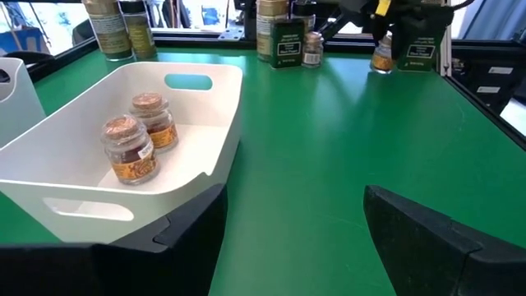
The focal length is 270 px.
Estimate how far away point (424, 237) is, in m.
0.069
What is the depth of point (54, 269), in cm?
3.6
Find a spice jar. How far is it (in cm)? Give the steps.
Position in the image: (128, 144)
Edges: (115, 118), (144, 181)
Apparent size = √((144 - 115)² + (181 - 118)²) = 69 px
Actual size ≈ 6.4 cm
Depth = focal length · actual size / apparent size = 270 · 6.4 / 69 = 25.0 cm
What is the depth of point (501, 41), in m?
0.576
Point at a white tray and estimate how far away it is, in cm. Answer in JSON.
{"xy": [66, 151], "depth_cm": 22.1}
